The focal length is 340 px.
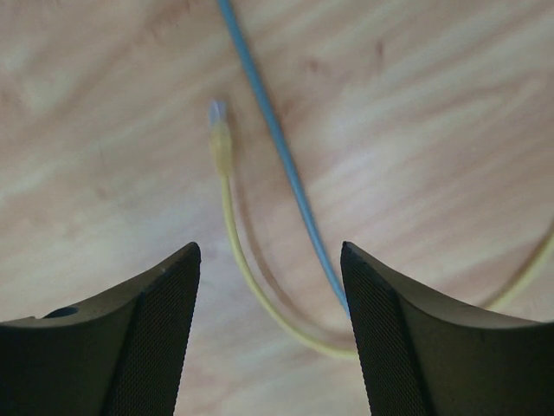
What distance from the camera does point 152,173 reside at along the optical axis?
0.23 meters

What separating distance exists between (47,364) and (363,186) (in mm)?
202

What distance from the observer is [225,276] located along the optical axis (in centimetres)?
24.6

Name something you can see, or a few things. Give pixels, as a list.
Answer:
- yellow cable [227, 191]

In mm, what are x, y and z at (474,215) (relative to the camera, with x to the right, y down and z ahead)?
(140, 6, 231)

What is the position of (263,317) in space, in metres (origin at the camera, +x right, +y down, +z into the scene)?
(-0.007, 0.085, 0.256)

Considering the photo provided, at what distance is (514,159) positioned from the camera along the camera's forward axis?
0.22 meters

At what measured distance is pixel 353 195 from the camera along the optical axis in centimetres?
22.8

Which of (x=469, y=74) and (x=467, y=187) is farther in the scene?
(x=467, y=187)

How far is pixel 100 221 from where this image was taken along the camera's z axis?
23.5cm

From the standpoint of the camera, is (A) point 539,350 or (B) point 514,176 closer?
(A) point 539,350

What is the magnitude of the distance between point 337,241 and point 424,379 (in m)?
0.17

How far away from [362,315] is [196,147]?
15.2cm

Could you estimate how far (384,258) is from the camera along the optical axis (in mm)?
241

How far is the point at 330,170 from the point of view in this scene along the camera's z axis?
22.3cm

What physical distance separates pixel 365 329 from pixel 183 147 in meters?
0.16

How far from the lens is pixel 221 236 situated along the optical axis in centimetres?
23.8

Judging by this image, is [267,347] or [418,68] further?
[267,347]
